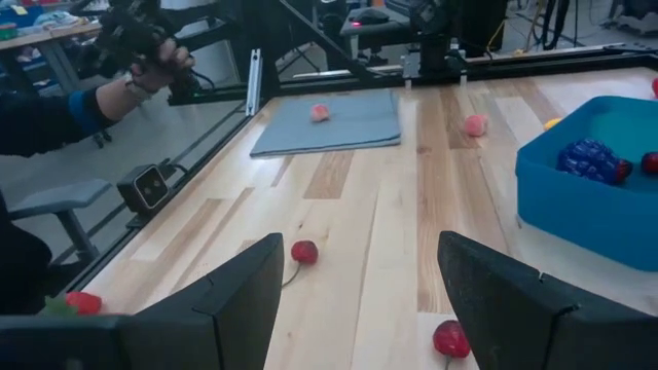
### From the camera's perspective, should a hand pushing the small red fruit at (80,299) sideways toward the gripper start on its right or left side?
left

### Would the claim 'the small red fruit at (80,299) sits to the left of the red cherry at (304,250) from the camera's view' be a mistake?
no

